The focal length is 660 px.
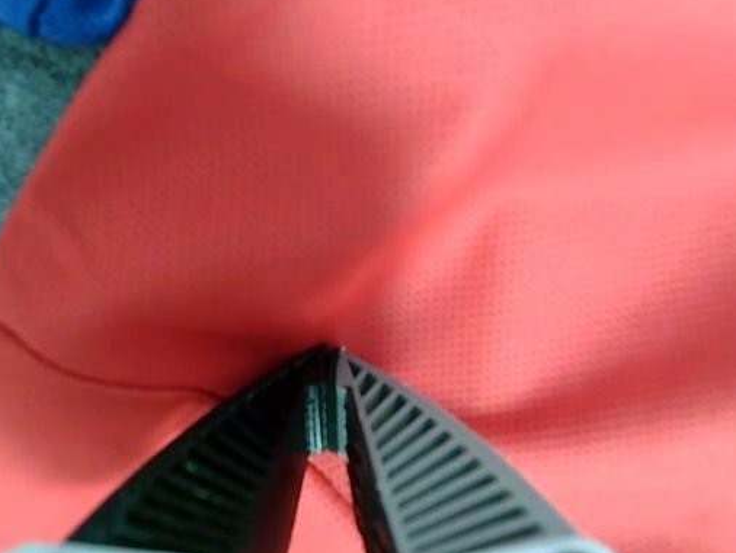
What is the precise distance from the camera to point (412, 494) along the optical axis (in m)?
0.089

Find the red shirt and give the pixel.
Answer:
[477, 182]

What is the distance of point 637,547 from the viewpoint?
145 millimetres

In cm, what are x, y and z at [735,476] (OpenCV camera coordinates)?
(7.8, 4.3, 14.5)

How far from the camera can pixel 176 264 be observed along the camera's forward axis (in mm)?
114

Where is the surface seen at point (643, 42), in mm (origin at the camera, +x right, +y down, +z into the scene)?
(50, -42, 120)

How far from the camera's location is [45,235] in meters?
0.113

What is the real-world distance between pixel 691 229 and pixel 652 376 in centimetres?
3.1

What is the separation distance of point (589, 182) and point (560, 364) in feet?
0.118

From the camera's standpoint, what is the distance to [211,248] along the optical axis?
0.376 feet

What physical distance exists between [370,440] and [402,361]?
33 mm

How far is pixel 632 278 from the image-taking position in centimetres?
13.1

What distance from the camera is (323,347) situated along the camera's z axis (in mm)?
129

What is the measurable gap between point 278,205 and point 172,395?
4.3 cm

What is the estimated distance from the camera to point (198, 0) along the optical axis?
0.344 feet

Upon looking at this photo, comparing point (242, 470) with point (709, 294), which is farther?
point (709, 294)

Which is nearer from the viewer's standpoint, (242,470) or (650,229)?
(242,470)
